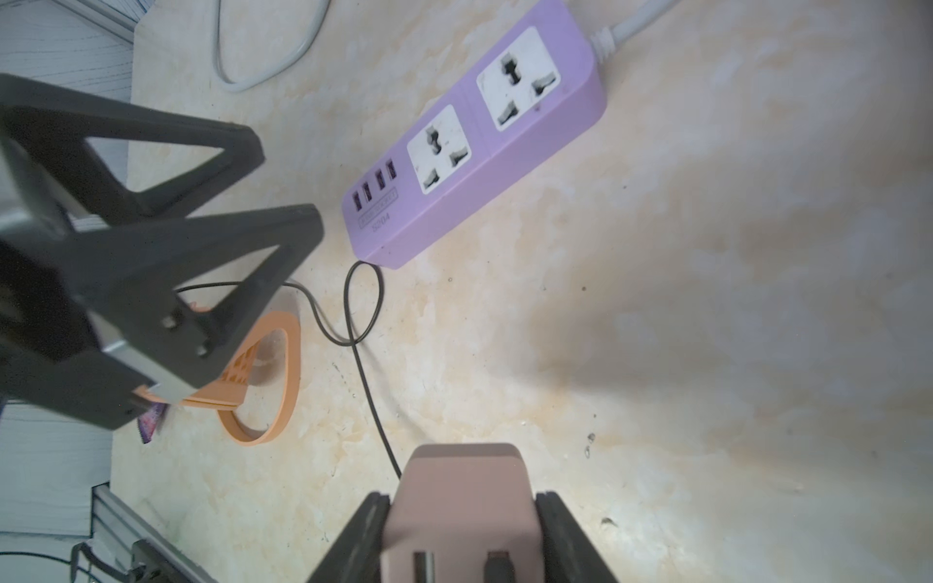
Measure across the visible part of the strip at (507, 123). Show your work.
Physical size ≈ 5.6 cm
Endpoints: (462, 77), (544, 160)
Apparent size = √((544 − 462)² + (160 − 77)²) = 117 px
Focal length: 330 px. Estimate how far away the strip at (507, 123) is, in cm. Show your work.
Depth = focal length × physical size / apparent size = 330 × 5.6 / 117 = 15.8 cm
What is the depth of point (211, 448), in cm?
34.1
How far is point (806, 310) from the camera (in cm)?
12.1
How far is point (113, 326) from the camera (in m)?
0.097
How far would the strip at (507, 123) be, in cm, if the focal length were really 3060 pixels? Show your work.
Depth = focal length × physical size / apparent size = 3060 × 5.6 / 117 = 146.5 cm
